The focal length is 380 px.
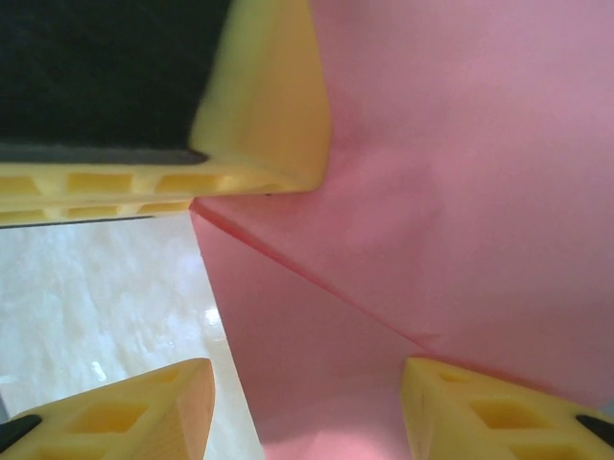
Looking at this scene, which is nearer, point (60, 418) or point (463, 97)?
point (60, 418)

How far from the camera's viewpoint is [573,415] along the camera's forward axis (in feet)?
0.21

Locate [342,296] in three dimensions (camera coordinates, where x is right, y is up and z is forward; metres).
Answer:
(0.010, -0.017, 0.103)

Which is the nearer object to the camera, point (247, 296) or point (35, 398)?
point (247, 296)

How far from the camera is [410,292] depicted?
91 mm

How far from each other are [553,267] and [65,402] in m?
0.10

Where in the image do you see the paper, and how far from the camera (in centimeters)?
(460, 191), 8.4 centimeters

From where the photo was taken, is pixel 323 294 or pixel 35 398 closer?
pixel 323 294

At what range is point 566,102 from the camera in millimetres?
76

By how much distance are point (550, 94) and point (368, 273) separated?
5.6 cm

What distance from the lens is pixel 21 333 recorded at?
0.22 m

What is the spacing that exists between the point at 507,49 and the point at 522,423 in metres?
0.08

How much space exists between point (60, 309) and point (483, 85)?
21.4cm

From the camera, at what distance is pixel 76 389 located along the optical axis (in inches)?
7.33

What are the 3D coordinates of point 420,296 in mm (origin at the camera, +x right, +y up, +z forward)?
(27, -15, 90)

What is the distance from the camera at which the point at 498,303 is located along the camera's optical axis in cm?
8.3

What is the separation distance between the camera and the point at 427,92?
0.09 metres

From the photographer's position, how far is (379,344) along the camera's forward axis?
9.8cm
